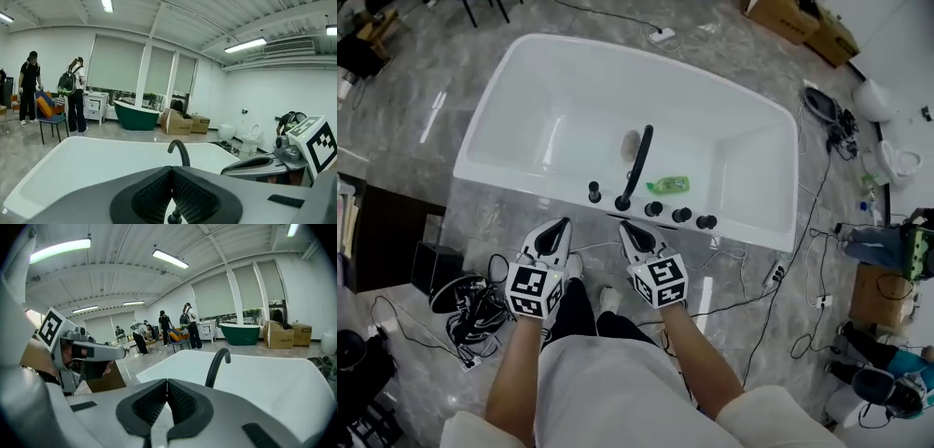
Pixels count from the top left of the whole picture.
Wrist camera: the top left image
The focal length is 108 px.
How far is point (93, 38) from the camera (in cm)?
232.4
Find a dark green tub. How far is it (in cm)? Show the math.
Pixel: (135, 115)
Edges: (115, 113), (156, 123)
Size in the image = √((156 − 115)² + (123 − 113)²) = 42 px
Physical size ≈ 105.4 cm
Distance from the camera = focal length × physical size / size in the image = 108 × 105.4 / 42 = 271.0 cm
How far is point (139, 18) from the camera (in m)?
2.085
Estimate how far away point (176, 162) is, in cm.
99.2
